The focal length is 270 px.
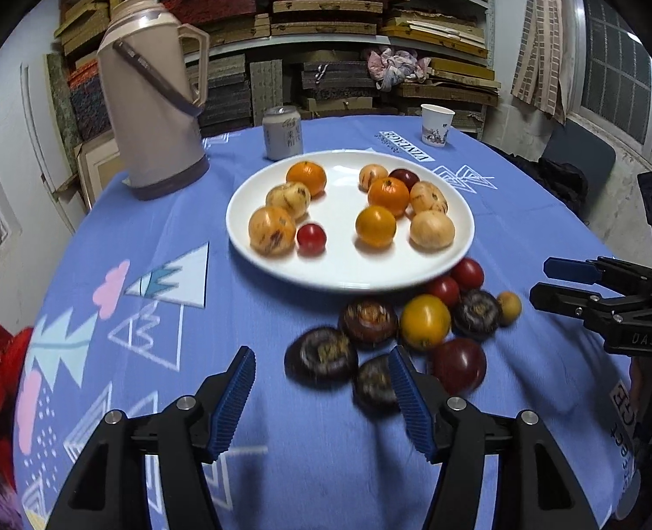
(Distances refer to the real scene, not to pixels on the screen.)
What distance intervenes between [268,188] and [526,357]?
329 mm

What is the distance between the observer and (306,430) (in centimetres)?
14.4

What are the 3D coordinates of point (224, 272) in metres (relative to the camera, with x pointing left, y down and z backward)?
(0.098, 0.006, -0.245)

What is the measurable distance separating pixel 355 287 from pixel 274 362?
0.258 ft

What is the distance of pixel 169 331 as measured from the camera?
0.20 meters

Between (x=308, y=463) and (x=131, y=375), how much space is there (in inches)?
6.22

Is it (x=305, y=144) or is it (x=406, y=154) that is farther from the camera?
(x=305, y=144)

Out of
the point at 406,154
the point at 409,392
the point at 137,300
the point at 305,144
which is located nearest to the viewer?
the point at 409,392

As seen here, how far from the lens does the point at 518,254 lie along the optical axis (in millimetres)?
257

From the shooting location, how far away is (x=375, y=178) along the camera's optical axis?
0.31m

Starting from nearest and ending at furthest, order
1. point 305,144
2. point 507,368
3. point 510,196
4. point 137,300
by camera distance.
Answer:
point 507,368 < point 137,300 < point 510,196 < point 305,144

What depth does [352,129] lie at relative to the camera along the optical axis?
21.96 inches

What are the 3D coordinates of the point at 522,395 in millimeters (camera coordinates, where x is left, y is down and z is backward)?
(-152, 96, -144)

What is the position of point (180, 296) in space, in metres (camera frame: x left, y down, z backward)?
(0.137, 0.028, -0.224)

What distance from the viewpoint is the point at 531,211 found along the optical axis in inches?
12.83

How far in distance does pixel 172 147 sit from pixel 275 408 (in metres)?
0.41

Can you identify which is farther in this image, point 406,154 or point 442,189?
point 406,154

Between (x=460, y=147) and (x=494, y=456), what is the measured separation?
586 mm

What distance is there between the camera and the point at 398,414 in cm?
14.9

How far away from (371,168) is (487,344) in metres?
0.24

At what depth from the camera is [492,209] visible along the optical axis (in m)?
0.32

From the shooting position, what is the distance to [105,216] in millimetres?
352
